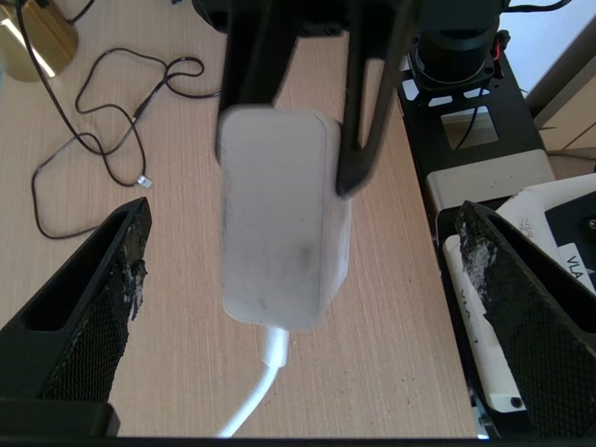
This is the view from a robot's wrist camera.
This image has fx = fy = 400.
Q: Given the surface at column 50, row 192 and the adapter at column 279, row 218, return the one closer to the camera.
A: the adapter at column 279, row 218
Q: I need to know: is the surface at column 3, row 135 over 30 cm from the camera? Answer yes or no.
A: yes
Q: Compare the depth of the surface at column 477, row 244 and the surface at column 182, row 373; which is closer to the camera?
A: the surface at column 477, row 244
Q: Which one is less deep in the scene, the surface at column 310, row 242 or the surface at column 187, row 334?
A: the surface at column 310, row 242
Q: Give me the direct distance from the adapter at column 279, row 218 to the surface at column 182, row 373. Measure in cm.
A: roughly 38.2 cm
